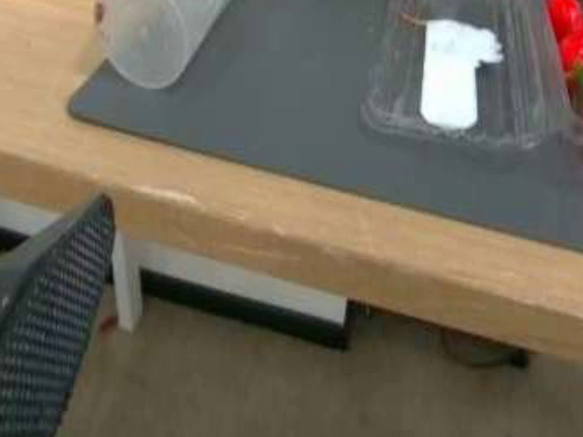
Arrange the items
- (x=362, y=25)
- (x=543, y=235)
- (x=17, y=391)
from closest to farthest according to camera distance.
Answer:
(x=17, y=391) → (x=543, y=235) → (x=362, y=25)

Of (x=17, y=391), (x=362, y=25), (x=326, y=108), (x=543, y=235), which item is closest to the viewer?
(x=17, y=391)

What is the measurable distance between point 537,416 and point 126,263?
0.85 meters

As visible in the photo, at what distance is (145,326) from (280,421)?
32.2 cm

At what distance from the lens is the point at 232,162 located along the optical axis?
30.5cm

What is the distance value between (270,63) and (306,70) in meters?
0.02

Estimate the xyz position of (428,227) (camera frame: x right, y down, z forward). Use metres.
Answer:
(0.066, 0.003, 0.282)

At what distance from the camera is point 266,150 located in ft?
1.02

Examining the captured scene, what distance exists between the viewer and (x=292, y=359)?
3.993 ft

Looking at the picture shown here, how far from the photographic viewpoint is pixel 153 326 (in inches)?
48.46

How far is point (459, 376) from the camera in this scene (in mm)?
1237

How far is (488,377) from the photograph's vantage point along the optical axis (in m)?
1.24

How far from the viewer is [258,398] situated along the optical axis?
1152 mm

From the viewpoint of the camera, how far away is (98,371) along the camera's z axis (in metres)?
1.15

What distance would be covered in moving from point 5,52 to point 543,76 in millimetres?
333

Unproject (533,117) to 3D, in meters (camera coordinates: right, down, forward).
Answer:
(0.138, -0.043, 0.327)

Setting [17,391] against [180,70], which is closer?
[17,391]

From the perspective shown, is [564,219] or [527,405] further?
[527,405]

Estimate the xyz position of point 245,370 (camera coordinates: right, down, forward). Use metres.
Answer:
(-0.090, 0.223, 1.188)

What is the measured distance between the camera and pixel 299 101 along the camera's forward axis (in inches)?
13.75

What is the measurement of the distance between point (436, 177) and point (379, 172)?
0.101 feet

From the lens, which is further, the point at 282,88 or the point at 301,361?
the point at 301,361

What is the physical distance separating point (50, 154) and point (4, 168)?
0.02 meters
